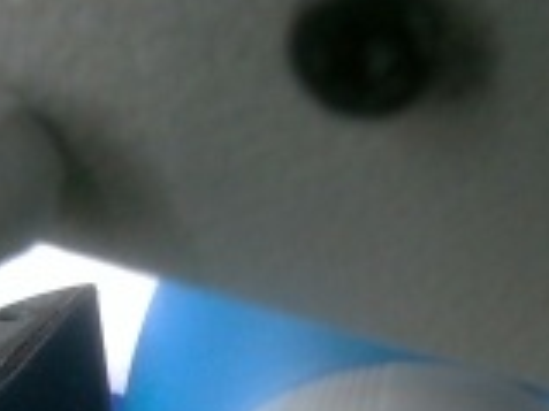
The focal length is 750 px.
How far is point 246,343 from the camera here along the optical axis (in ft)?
0.265

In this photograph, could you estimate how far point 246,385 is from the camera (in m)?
0.080

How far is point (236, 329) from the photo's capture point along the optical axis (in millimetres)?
82

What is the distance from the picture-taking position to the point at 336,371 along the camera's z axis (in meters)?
0.075
